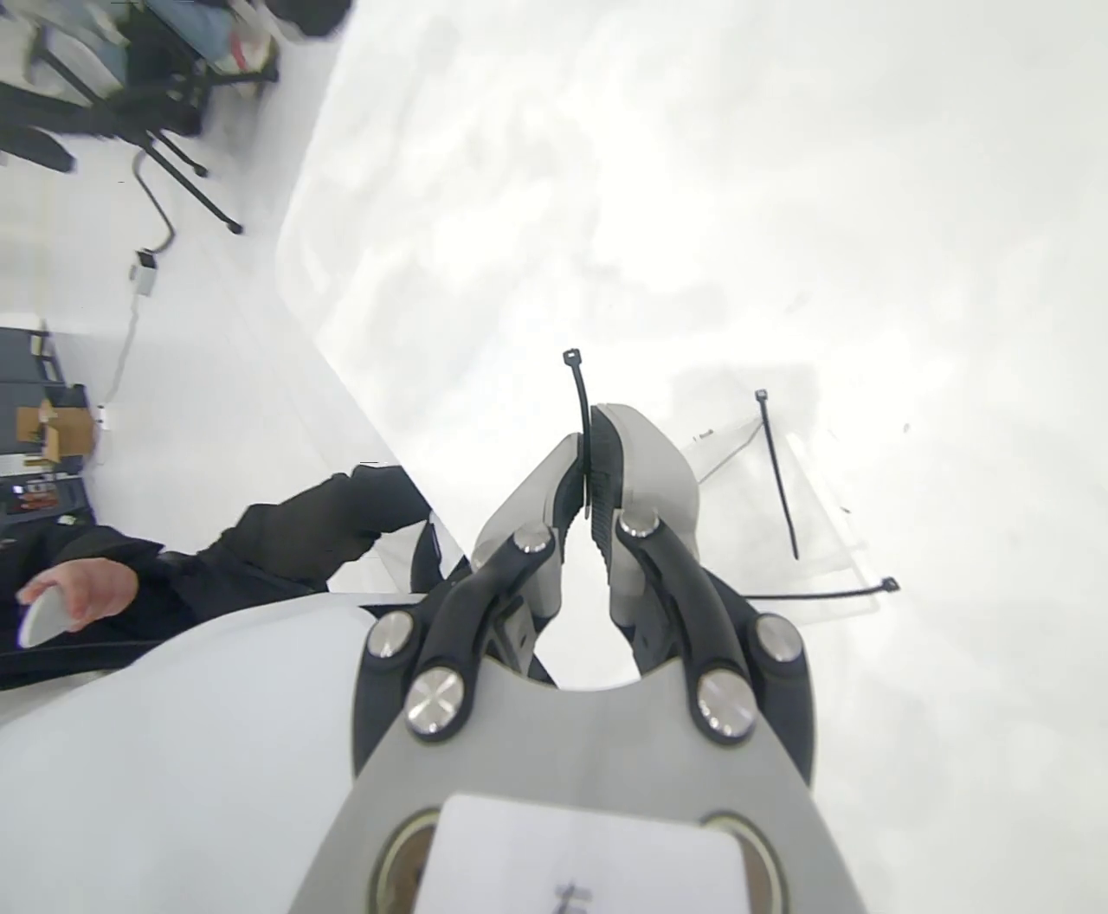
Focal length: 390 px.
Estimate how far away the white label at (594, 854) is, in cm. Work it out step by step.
Actual size ≈ 3.6 cm
Edge pixels: (430, 854), (740, 854)
Apparent size = 740 - 430 = 310 px
Depth = focal length × actual size / apparent size = 390 × 3.6 / 310 = 4.5 cm
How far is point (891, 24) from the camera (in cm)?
17.0
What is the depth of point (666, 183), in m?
0.220
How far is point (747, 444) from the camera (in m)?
0.207
